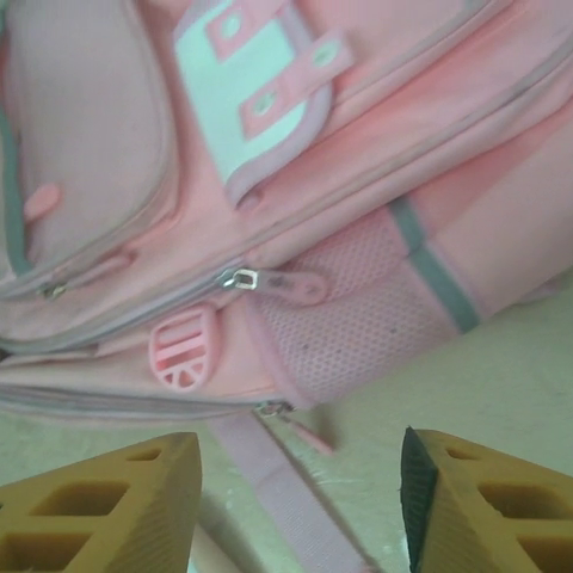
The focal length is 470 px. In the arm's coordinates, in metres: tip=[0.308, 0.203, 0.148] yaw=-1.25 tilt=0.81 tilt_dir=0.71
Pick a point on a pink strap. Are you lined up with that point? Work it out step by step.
Pink strap: pixel (281, 490)
Spot straight below the gripper: (416, 431)
Gap right in the image ≈ -0.069 m
Gap up in the image ≈ -0.029 m
Image right, in the arm's axes = (cos(yaw), sin(yaw)) = (cos(-1.25), sin(-1.25)) = (0.315, -0.949)
Image up, in the arm's axes = (-sin(yaw), cos(yaw)) = (0.949, 0.315)
Move = gap right · image right + gap up · image up = -0.069 · (0.315, -0.949) + (-0.029) · (0.949, 0.315) = (-0.049, 0.056) m
New position = tip + move = (0.308, 0.203) + (-0.049, 0.056) = (0.259, 0.259) m
Length of the move = √((-0.049)² + 0.056²) = 0.074 m
Lined up (within 0.02 m)? 0.074 ≥ 0.02, so no
